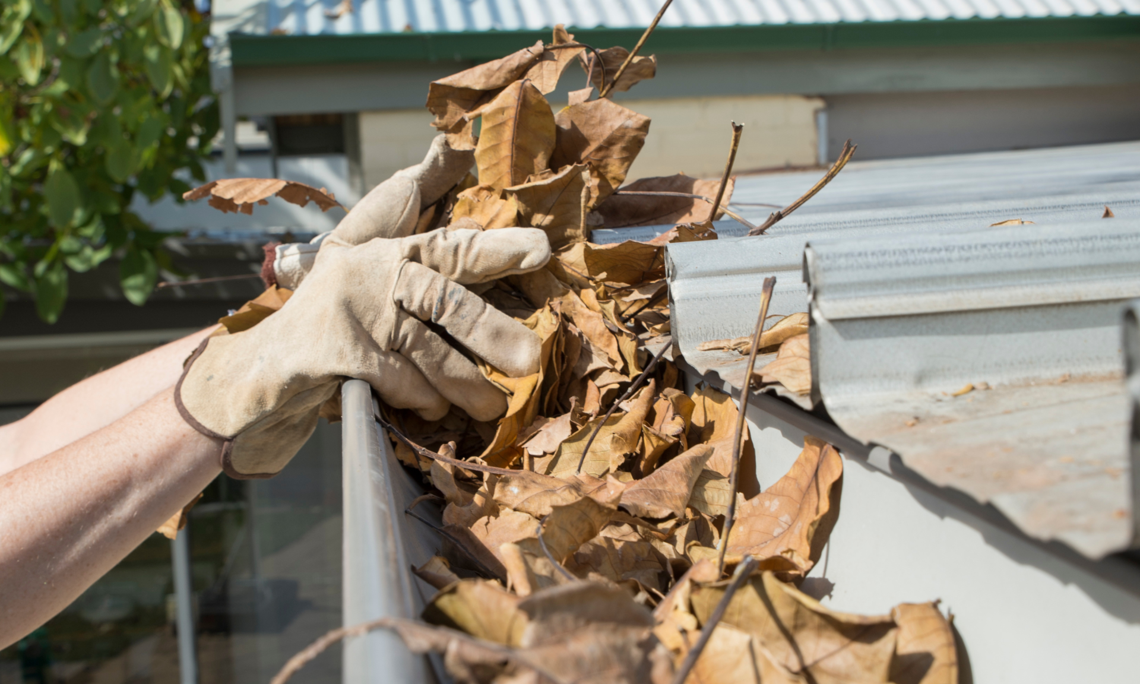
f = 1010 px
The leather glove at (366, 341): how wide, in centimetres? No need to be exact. Roughly 10 cm.
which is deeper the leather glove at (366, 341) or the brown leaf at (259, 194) The brown leaf.
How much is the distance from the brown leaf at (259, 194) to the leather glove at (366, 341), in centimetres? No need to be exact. Roughly 17 cm.
